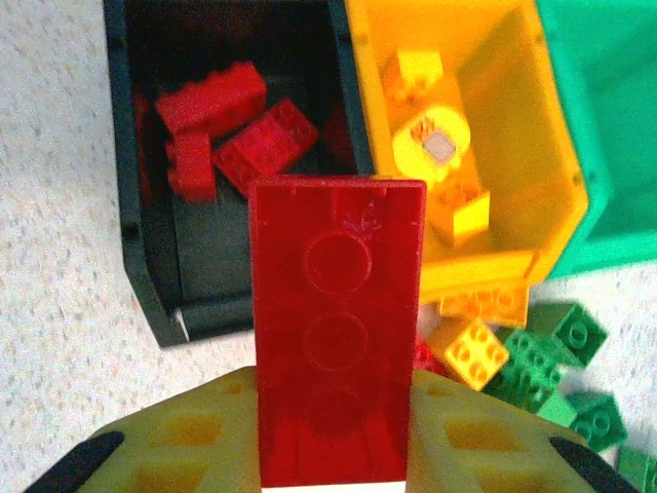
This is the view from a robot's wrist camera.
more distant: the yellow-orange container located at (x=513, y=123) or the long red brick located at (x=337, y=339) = The yellow-orange container
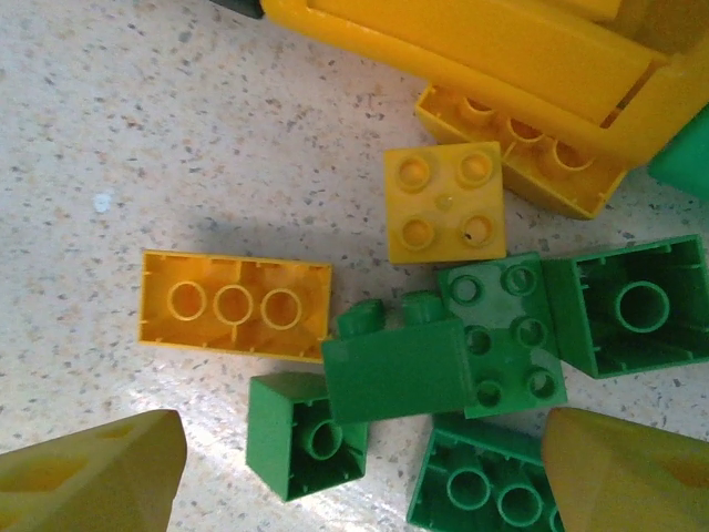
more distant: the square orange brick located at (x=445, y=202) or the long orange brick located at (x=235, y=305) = The long orange brick
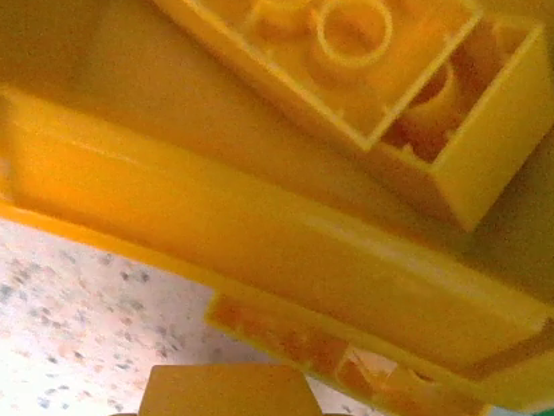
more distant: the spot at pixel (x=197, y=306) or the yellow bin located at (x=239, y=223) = The spot at pixel (x=197, y=306)
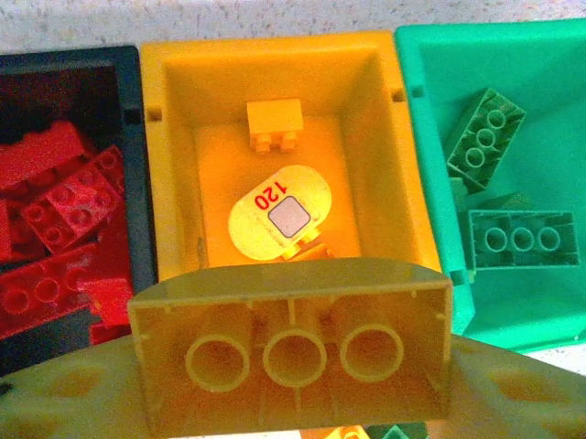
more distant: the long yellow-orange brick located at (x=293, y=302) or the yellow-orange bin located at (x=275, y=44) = The yellow-orange bin
